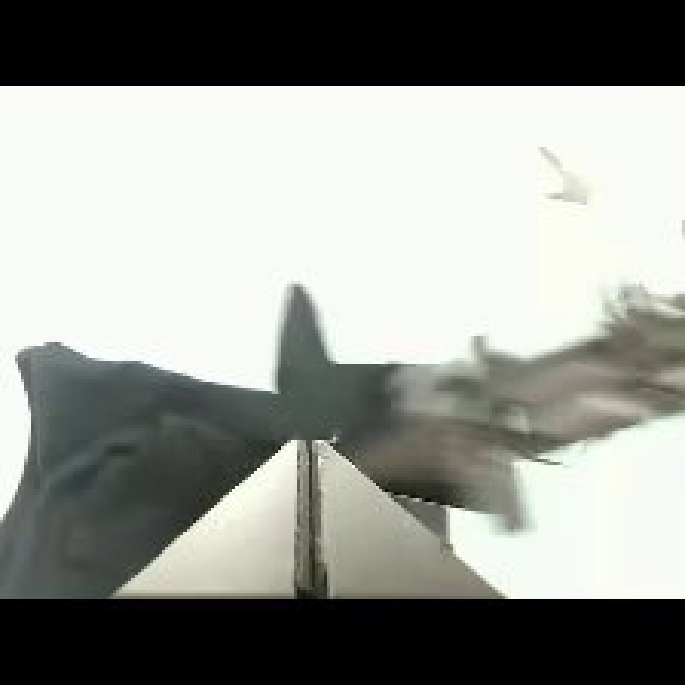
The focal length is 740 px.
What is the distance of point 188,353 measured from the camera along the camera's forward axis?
0.508m
